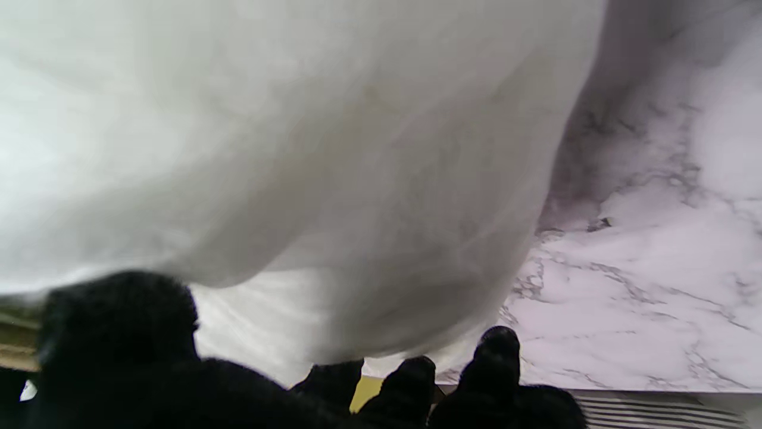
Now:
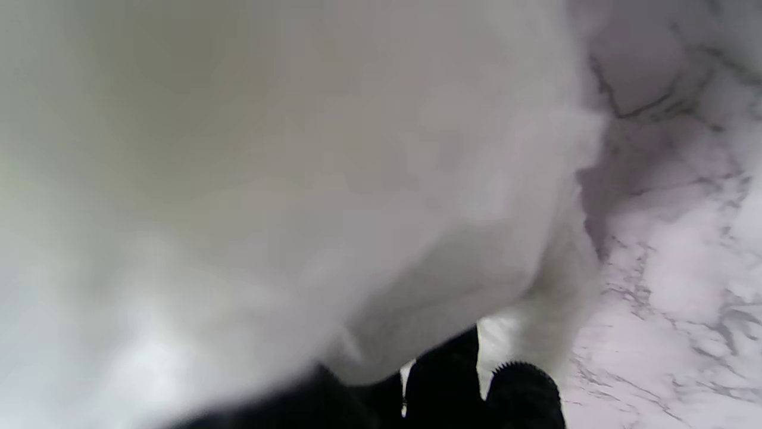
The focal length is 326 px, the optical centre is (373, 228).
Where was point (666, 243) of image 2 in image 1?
[713, 98]
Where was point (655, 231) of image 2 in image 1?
[699, 84]
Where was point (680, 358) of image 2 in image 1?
[742, 249]
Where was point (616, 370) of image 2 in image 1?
[669, 280]
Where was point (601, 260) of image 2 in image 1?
[638, 139]
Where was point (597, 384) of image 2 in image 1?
[650, 302]
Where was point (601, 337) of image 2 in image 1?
[648, 242]
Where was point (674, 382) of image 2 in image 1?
[738, 282]
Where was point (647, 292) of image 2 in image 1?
[697, 170]
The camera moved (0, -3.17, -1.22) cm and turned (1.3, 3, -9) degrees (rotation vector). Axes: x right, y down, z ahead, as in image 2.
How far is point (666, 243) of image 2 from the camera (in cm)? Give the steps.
In image 1: (713, 98)
Lens distortion: too large to triangulate
Depth by eye ≈ 13.6 cm
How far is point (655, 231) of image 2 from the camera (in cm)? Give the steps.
In image 1: (699, 84)
Lens distortion: small
Without the rotation = (699, 84) rotated by (-1.3, -3, 9) degrees = (681, 148)
Disparity in y = 148 - 231 = -83 px
Pixels from centre = 148 - 228 = -80 px
Depth = (focal length * move down - pixels from centre * move ahead) / disparity = (326 * (-3.17) - (-80) * (-1.22)) / (-83) = (-1033.42 - 97.6) / (-83) = -1131.02 / (-83) = 13.6 cm
